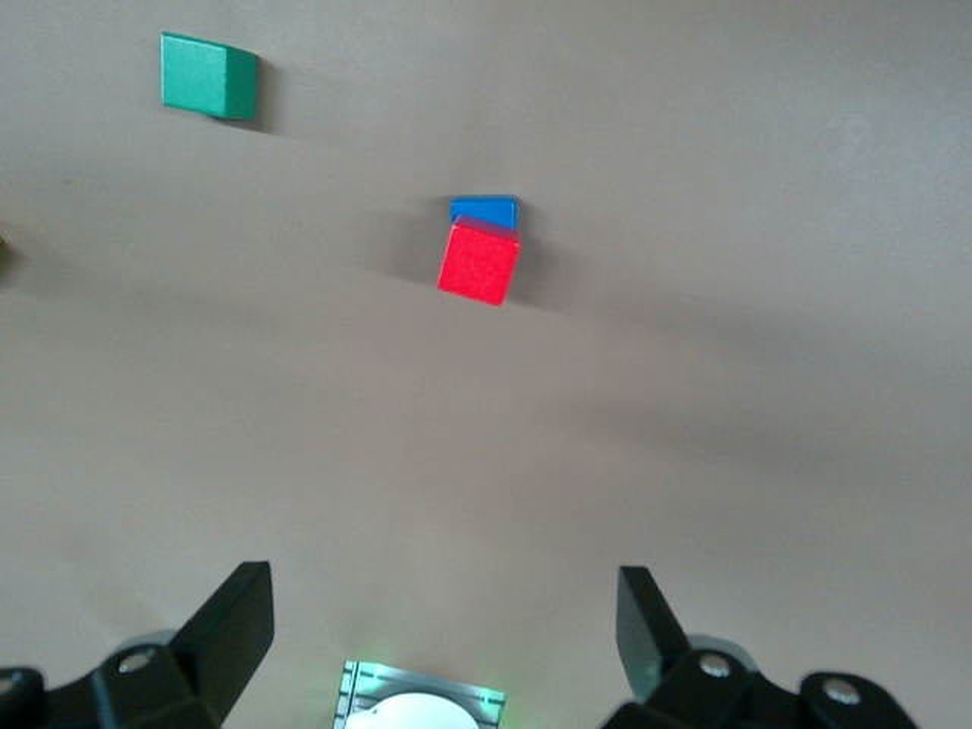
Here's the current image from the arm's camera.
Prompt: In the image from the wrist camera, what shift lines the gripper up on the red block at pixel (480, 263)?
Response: 0.7 cm right, 10.3 cm up

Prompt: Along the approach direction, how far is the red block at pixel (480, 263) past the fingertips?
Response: 26.8 cm

